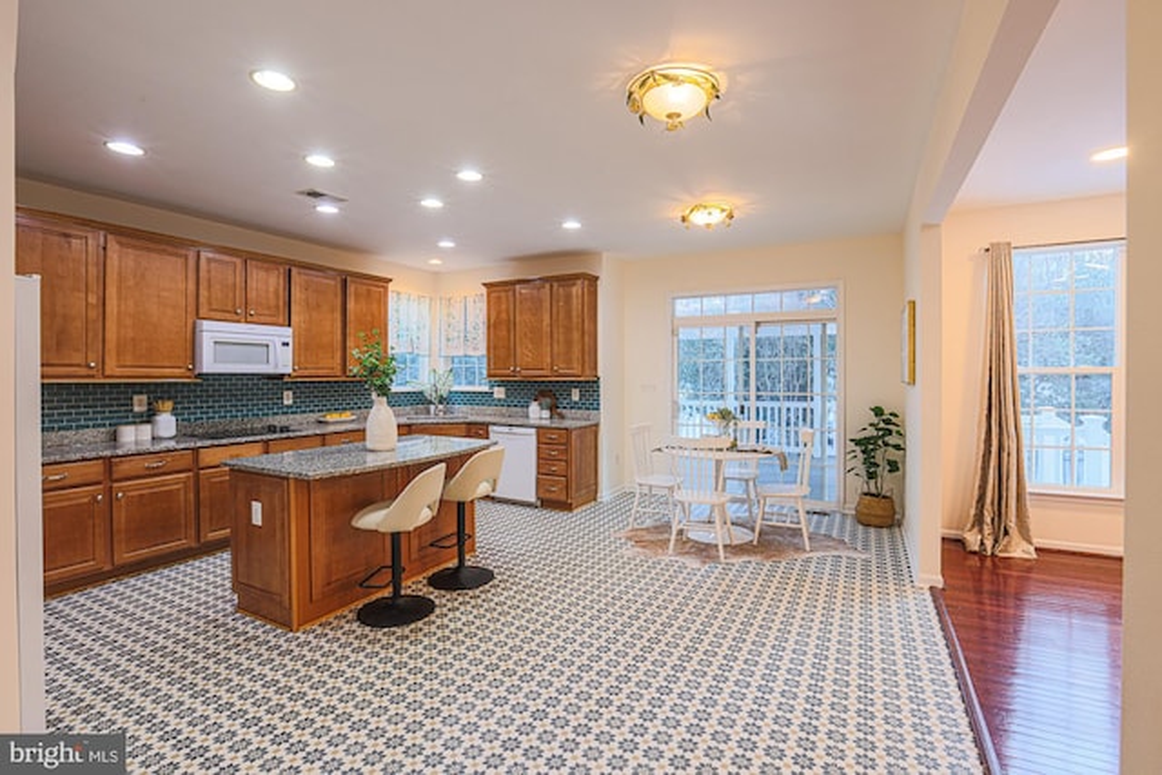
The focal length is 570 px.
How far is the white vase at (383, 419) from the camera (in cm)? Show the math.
Edges: (381, 395), (381, 451)
Real size ≈ 35.9 cm
Apparent size = 451 − 395 = 56 px
Depth = focal length × real size ÷ apparent size = 570 × 35.9 ÷ 56 = 365.4 cm
